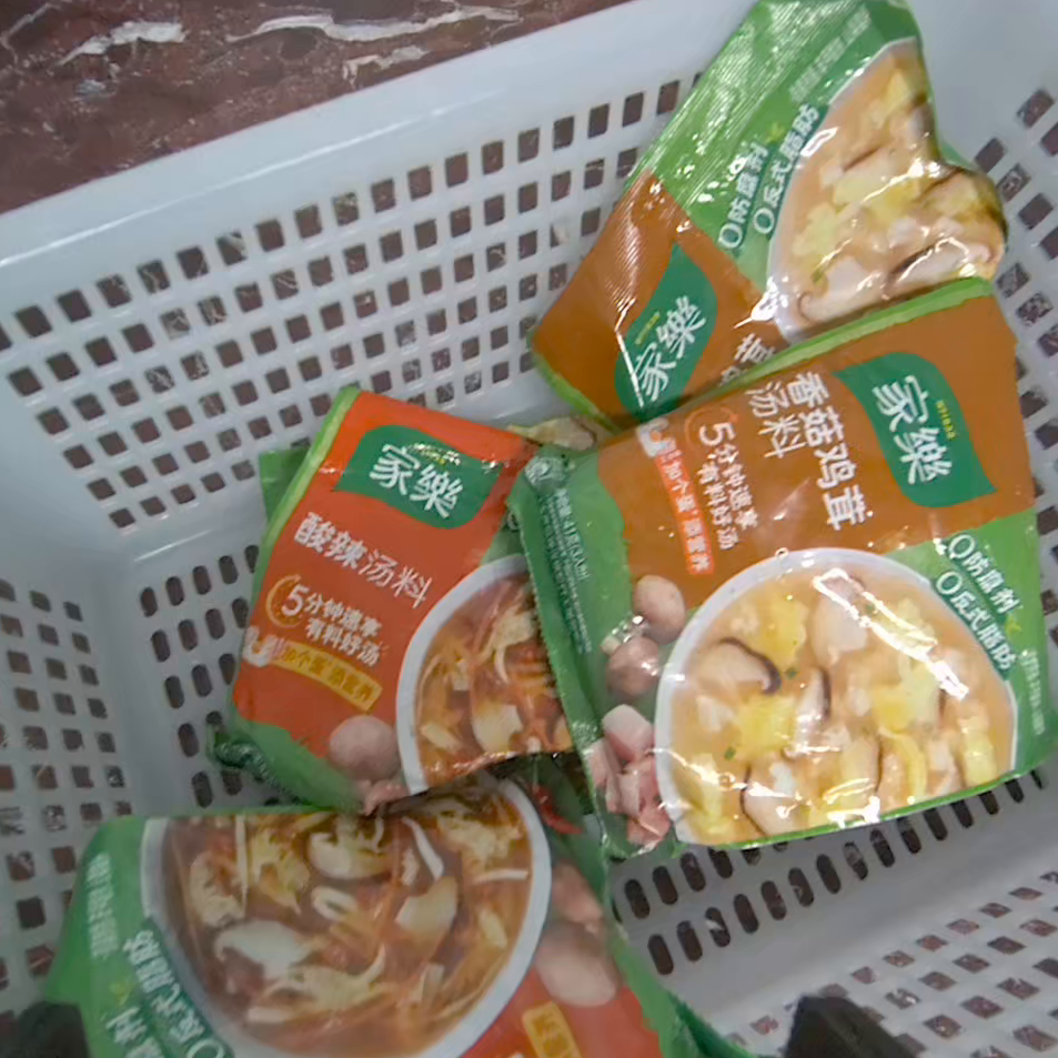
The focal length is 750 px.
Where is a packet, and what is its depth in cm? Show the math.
Position in the image: (787, 584)
Edges: (549, 655), (1031, 518)
Size in the image = √((1031 − 549)² + (655 − 518)²) = 501 px
Actual size ≈ 13.9 cm
Distance = focal length × actual size ÷ size in the image = 750 × 13.9 ÷ 501 = 20.8 cm
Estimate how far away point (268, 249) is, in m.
0.20
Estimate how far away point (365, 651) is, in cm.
21.0
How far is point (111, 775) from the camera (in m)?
0.22
